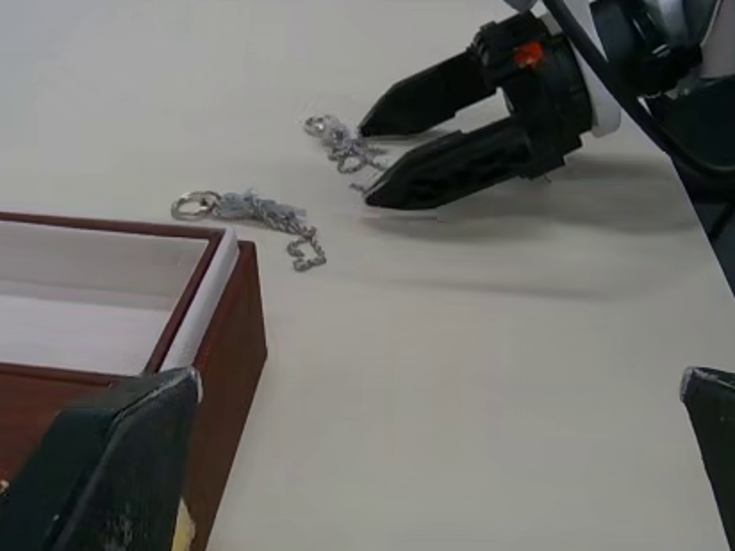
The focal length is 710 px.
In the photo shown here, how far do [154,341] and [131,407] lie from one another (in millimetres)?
133

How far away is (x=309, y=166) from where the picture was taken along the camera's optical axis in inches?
14.17

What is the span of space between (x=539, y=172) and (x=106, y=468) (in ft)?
0.85

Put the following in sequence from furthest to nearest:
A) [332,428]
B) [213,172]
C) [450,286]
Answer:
[213,172] > [450,286] > [332,428]

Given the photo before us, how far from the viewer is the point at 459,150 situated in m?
0.30

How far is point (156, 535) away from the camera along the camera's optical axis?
8.2 cm

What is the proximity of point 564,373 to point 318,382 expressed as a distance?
8.6cm

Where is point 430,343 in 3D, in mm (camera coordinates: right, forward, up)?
(23, 259, -25)

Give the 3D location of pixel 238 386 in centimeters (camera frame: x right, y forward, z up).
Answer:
(-3.9, 21.5, -3.4)

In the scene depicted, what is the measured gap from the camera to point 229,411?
20.6 cm

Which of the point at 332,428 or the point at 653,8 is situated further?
the point at 653,8

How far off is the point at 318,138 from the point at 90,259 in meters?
0.18

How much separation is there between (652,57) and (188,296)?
219mm

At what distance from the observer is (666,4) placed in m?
0.29

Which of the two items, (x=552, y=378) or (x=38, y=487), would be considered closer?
(x=38, y=487)

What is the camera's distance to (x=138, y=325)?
213mm

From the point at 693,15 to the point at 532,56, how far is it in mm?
68

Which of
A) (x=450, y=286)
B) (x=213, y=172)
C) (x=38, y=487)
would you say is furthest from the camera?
(x=213, y=172)

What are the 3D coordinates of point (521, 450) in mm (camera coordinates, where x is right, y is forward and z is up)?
(49, 220, -55)

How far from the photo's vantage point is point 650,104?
1.047 ft

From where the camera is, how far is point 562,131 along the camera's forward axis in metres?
0.29

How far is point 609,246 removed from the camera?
0.995 feet

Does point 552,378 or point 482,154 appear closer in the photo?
point 552,378
